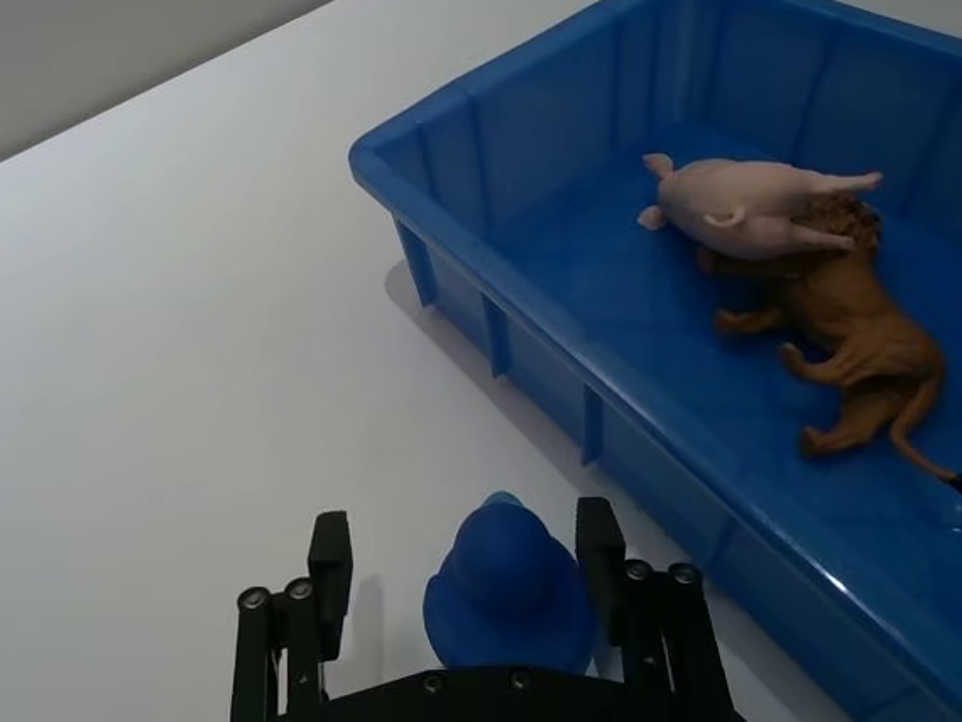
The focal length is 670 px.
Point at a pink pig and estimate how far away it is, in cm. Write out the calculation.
Position in the image: (754, 207)
Edge pixels: (753, 260), (763, 161)
Apparent span = sqrt((763 - 753)^2 + (260 - 161)^2) = 100 px
True span: about 3.0 cm
Depth = focal length * true span / apparent span = 670 * 3.0 / 100 = 20.1 cm
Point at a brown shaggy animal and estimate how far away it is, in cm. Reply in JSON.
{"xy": [847, 350], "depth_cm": 19.9}
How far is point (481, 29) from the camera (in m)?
0.407
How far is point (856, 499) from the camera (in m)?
0.192
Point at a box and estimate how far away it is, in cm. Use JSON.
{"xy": [442, 164], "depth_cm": 24.6}
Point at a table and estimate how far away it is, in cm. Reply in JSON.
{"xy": [139, 350], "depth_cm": 28.2}
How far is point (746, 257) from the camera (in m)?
0.211
